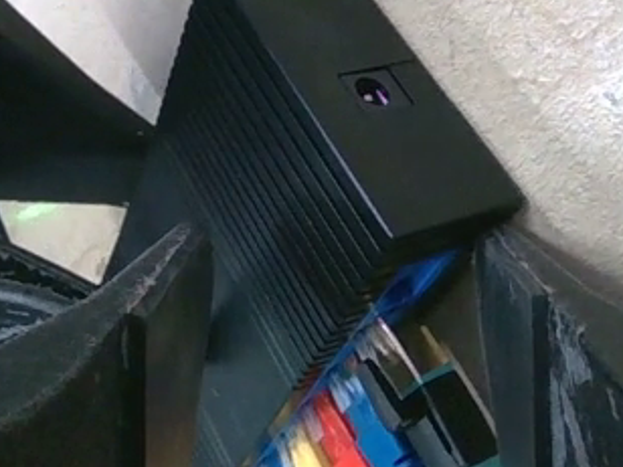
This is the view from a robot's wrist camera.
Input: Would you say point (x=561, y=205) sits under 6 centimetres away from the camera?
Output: No
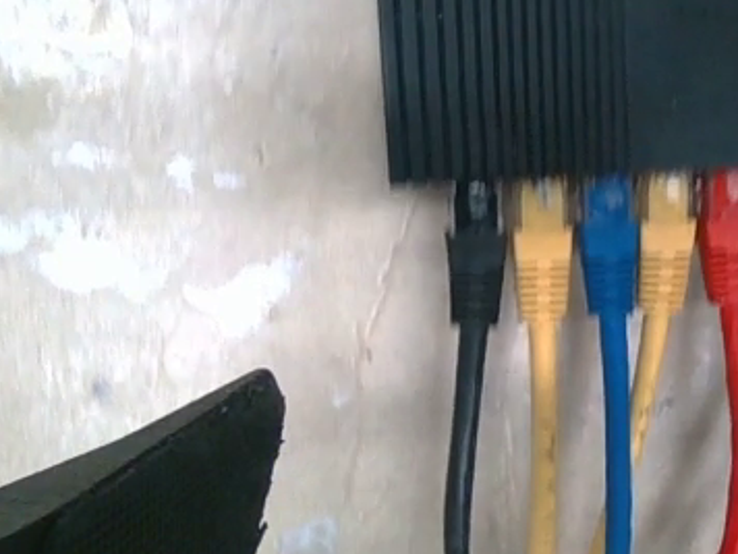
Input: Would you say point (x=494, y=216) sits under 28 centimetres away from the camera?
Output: Yes
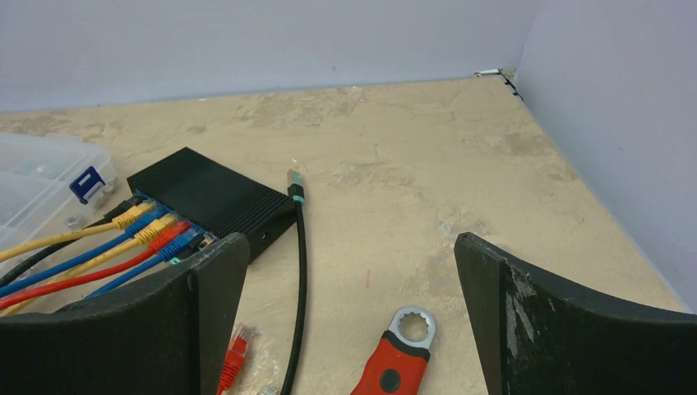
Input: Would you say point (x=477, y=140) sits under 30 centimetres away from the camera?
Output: No
